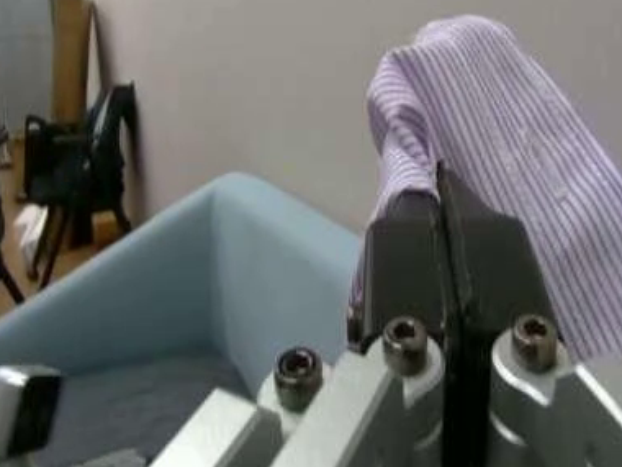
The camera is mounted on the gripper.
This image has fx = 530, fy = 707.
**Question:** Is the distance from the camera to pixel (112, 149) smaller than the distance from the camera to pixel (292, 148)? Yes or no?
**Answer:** No.

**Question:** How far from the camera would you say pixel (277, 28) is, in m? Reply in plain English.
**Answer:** 1.34 m from the camera.

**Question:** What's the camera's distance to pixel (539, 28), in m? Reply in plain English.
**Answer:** I'd estimate 0.64 m.

